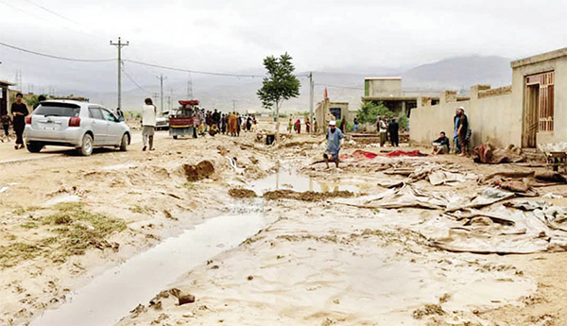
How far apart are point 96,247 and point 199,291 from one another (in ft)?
5.72

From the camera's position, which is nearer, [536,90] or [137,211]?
[137,211]

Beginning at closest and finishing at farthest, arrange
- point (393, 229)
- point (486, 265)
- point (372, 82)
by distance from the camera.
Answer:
1. point (486, 265)
2. point (393, 229)
3. point (372, 82)

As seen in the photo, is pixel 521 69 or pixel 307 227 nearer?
pixel 307 227

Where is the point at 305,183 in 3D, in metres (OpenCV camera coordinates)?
(0.59, 0.55, 13.88)

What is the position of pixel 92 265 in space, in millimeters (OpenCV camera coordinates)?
(-1964, 1057, 5359)

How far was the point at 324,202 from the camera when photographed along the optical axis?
32.6 ft

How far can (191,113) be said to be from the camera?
29062 millimetres

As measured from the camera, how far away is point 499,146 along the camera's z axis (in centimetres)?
1689

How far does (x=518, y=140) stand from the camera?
1562 cm

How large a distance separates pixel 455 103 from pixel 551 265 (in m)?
17.1

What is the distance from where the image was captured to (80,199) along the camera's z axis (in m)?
7.74

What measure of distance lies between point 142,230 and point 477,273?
13.5 ft

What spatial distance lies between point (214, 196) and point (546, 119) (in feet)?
32.4

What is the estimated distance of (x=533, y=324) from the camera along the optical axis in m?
3.68

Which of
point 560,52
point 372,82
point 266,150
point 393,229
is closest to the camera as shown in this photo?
point 393,229

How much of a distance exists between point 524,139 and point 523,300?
12.4m

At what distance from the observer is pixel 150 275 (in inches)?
213

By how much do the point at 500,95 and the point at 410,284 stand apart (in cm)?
1394

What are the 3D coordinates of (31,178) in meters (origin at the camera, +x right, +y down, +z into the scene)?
(-4.38, 0.26, 9.09)

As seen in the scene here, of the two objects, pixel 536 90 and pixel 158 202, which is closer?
pixel 158 202

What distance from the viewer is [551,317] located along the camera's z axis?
149 inches

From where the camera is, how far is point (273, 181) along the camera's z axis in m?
14.3
